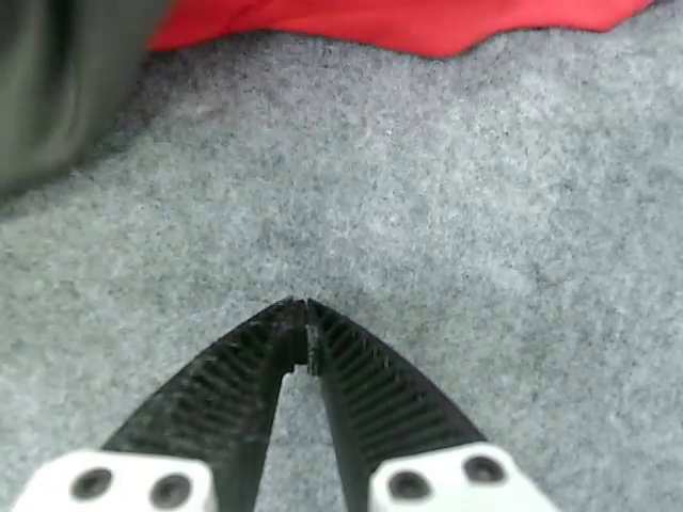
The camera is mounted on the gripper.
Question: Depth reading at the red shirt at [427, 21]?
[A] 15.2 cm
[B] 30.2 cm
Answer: A

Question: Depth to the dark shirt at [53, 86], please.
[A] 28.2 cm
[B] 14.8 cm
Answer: B

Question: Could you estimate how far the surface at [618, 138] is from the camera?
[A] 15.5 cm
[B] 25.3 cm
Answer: A

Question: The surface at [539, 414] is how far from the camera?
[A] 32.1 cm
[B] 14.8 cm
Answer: B

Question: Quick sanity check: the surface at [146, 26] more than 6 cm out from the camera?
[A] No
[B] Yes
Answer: B

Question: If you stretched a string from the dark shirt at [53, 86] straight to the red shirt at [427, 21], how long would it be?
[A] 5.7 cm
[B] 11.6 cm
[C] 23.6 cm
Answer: B

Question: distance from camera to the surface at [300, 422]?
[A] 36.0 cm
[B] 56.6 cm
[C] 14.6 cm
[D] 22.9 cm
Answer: C

